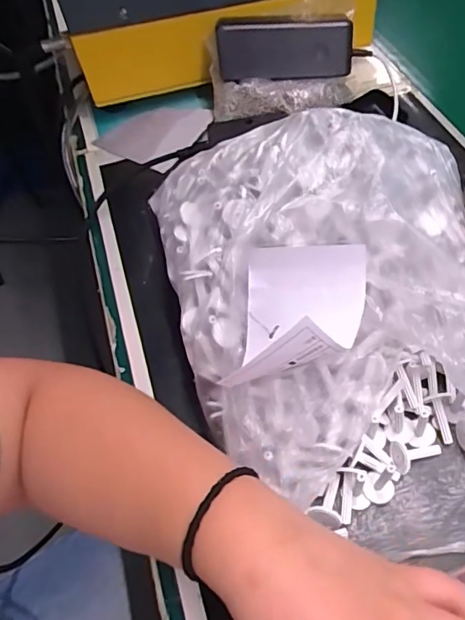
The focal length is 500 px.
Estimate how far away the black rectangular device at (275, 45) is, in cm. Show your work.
Edge pixels: (216, 51), (352, 45)
Real size ≈ 13.1 cm
Apparent size = √((352 − 216)² + (51 − 45)²) = 136 px
Depth = focal length × real size ÷ apparent size = 500 × 13.1 ÷ 136 = 48.2 cm
